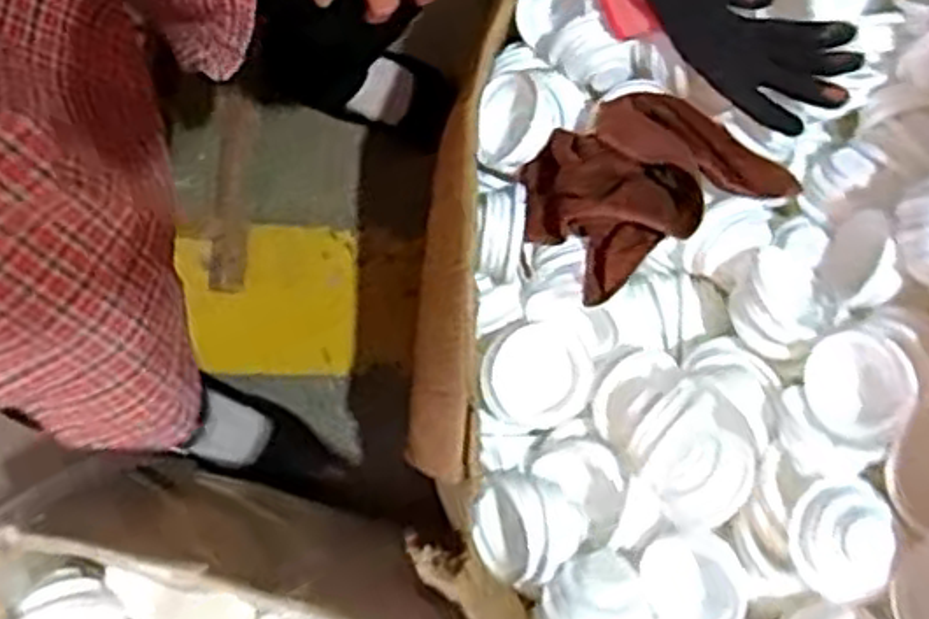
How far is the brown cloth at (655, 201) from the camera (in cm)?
70.7
